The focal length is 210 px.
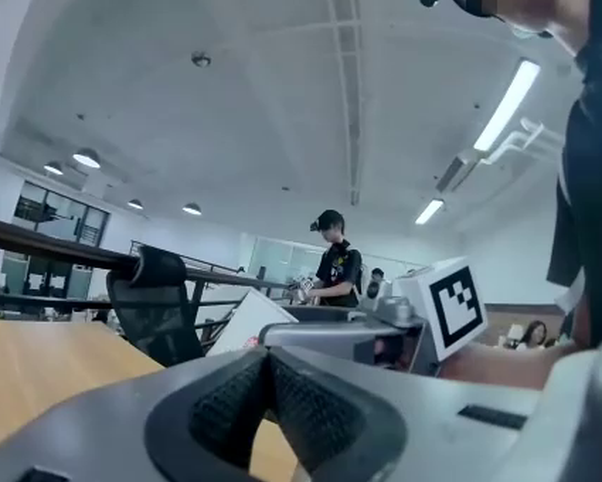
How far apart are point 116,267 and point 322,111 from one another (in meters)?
3.188

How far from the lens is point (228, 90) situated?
2.625 meters

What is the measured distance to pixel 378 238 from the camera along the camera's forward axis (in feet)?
18.603

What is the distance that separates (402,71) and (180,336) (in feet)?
10.534

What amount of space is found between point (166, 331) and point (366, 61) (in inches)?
120.01

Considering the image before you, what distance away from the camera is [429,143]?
3062mm

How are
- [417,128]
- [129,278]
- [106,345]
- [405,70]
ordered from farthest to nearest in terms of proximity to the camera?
1. [417,128]
2. [405,70]
3. [129,278]
4. [106,345]

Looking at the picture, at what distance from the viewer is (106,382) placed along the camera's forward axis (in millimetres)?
320

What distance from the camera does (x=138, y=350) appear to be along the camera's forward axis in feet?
1.704

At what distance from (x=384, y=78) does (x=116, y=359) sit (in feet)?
10.753

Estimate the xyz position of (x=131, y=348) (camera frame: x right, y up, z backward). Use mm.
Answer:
(-537, -358, -515)

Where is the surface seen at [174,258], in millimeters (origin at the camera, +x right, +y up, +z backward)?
(-609, -89, -922)

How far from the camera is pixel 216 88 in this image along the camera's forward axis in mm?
2593

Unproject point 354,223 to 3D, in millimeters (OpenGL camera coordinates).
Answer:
(1454, 473, -5782)

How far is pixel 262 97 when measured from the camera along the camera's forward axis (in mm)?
2733

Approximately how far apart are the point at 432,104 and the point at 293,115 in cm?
195.8

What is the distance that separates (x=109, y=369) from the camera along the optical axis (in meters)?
0.366

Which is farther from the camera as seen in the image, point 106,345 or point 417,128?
point 417,128

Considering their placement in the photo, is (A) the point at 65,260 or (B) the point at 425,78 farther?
(B) the point at 425,78

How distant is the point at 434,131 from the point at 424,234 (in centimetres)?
340.0

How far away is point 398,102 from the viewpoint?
2488 millimetres

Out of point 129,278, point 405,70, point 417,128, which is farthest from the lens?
point 417,128
